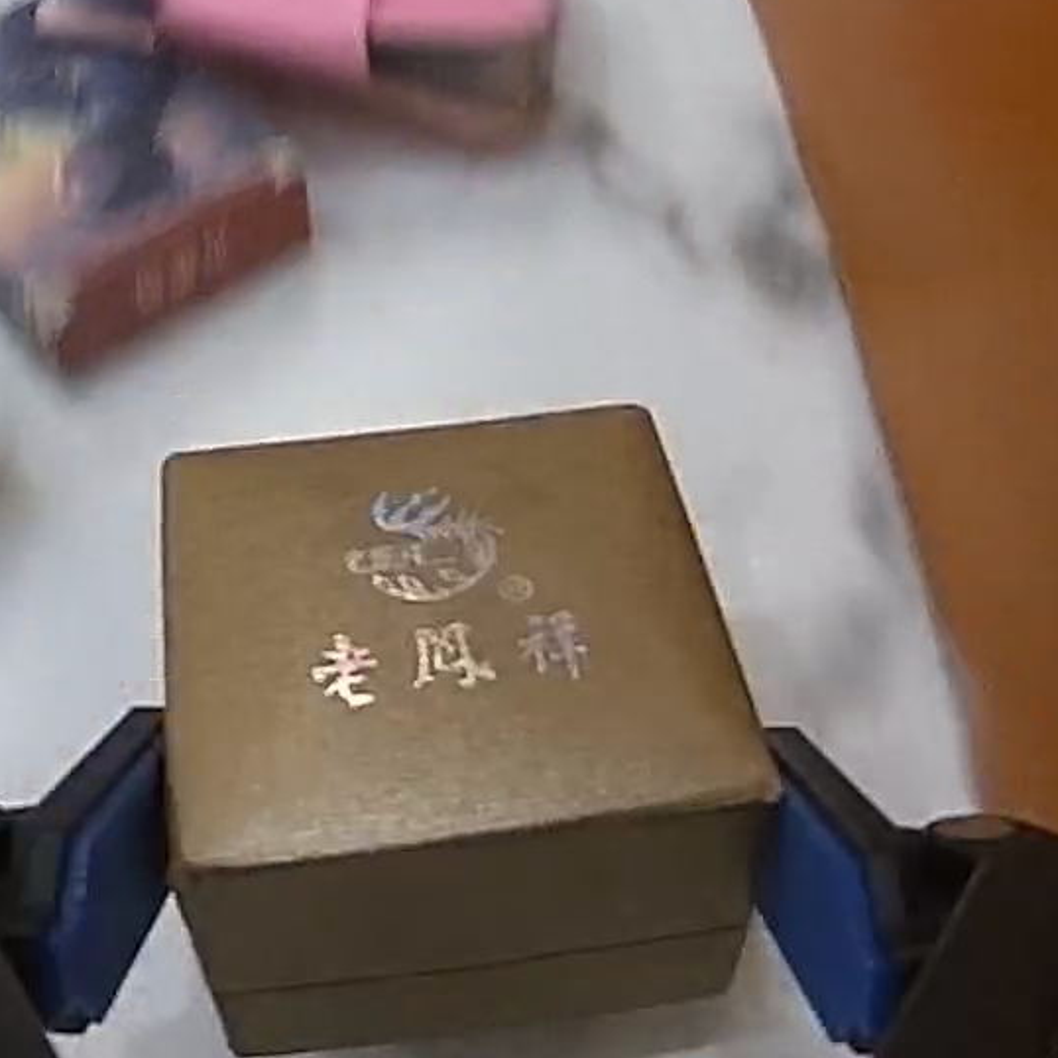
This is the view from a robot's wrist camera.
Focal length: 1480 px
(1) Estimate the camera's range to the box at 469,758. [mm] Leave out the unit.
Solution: 123
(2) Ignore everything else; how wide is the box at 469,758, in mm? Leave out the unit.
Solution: 51
